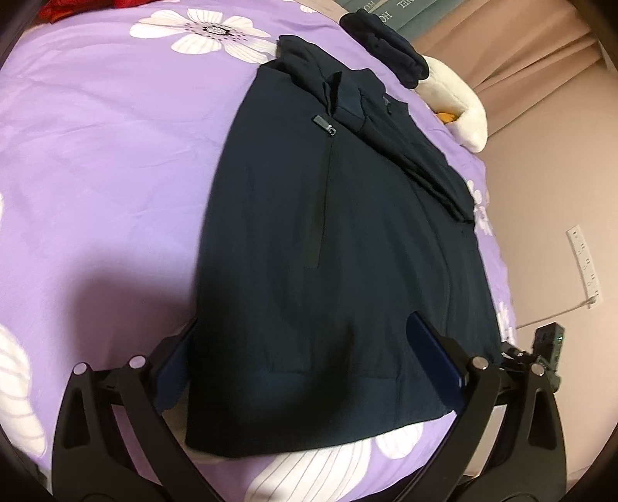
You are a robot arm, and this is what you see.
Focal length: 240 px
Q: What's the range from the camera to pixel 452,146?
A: 71.8 cm.
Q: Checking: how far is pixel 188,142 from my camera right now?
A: 14.9 cm.
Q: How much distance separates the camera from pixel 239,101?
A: 19.9 cm.
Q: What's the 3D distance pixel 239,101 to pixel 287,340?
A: 22.0 cm.
